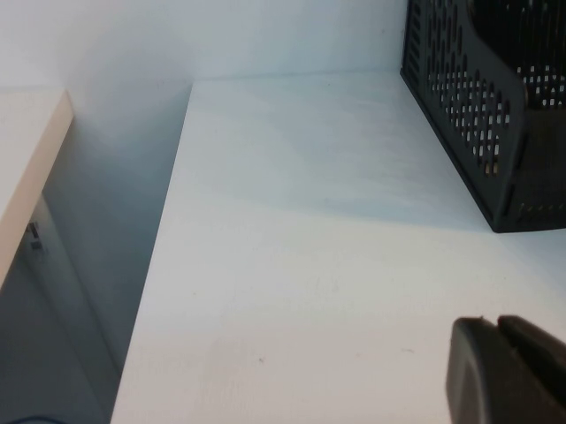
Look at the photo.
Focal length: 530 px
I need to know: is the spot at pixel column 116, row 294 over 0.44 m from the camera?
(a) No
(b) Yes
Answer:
b
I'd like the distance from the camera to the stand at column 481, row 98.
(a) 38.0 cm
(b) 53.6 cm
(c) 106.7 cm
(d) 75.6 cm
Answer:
a
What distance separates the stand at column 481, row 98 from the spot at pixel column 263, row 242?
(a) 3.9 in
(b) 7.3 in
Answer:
b
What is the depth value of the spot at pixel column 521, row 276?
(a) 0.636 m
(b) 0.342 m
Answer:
b
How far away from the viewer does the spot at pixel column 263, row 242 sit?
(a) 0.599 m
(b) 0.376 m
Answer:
b
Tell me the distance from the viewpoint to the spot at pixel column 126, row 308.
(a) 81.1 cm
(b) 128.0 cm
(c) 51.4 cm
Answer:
a
